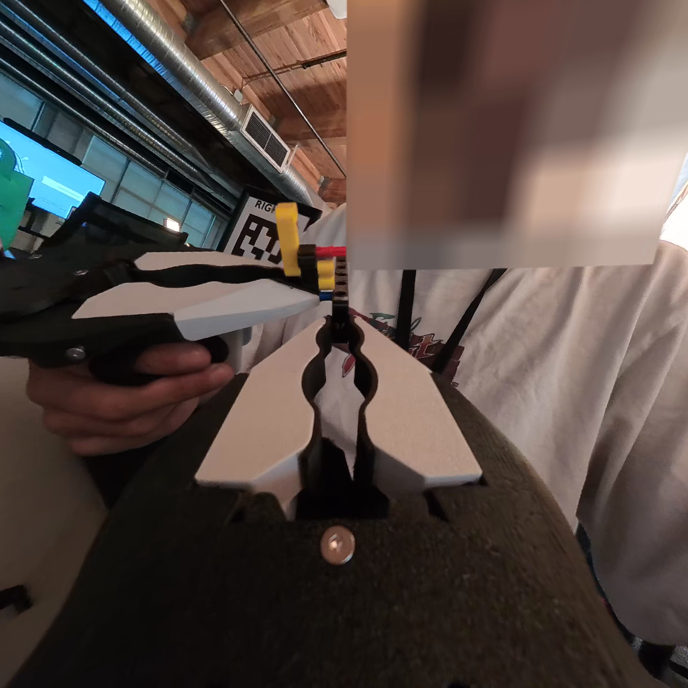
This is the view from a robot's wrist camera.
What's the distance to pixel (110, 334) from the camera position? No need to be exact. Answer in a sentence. Pixel (110, 334) is at a depth of 0.1 m.
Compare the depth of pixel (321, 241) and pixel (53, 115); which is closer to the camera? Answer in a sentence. From the camera's viewpoint, the closer of pixel (321, 241) and pixel (53, 115) is pixel (321, 241).
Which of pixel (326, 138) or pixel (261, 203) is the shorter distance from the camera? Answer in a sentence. Of pixel (326, 138) and pixel (261, 203), the shallower in depth is pixel (261, 203).
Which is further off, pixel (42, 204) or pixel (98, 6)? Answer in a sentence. Of pixel (42, 204) and pixel (98, 6), the more remote from the camera is pixel (42, 204).
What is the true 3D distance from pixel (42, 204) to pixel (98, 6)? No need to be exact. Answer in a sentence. The direct distance between pixel (42, 204) and pixel (98, 6) works out to 3.4 m.
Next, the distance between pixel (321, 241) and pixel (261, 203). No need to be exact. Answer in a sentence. The distance of pixel (321, 241) from pixel (261, 203) is about 0.5 m.
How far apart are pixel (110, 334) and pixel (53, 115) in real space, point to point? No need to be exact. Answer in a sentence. In the real scene, pixel (110, 334) and pixel (53, 115) are separated by 7.7 m, point to point.
